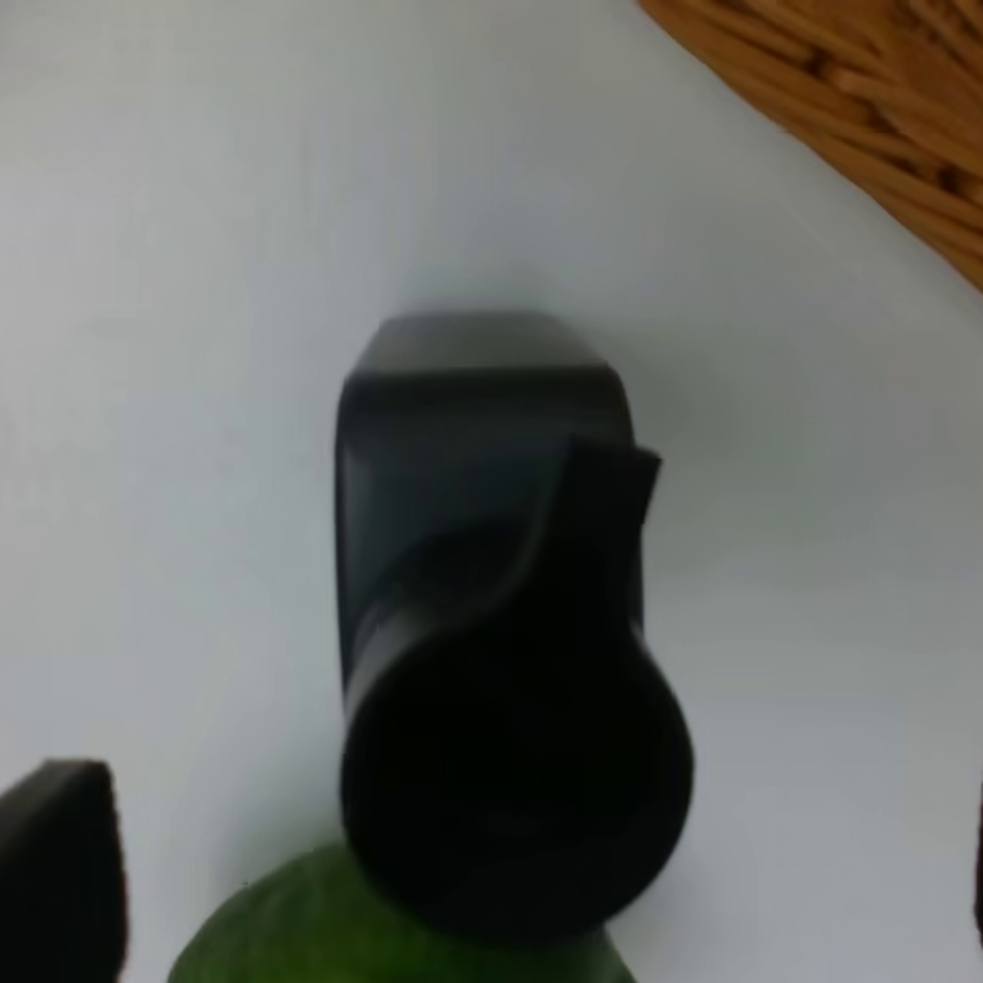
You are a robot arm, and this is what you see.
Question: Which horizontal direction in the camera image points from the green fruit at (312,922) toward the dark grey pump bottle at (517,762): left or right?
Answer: right

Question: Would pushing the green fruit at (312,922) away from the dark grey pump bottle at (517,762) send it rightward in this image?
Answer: no

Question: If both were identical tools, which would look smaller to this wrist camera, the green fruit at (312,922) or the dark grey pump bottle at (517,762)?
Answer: the green fruit

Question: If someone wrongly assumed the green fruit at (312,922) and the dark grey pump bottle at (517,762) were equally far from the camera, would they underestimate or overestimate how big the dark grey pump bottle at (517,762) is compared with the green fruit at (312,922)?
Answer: overestimate

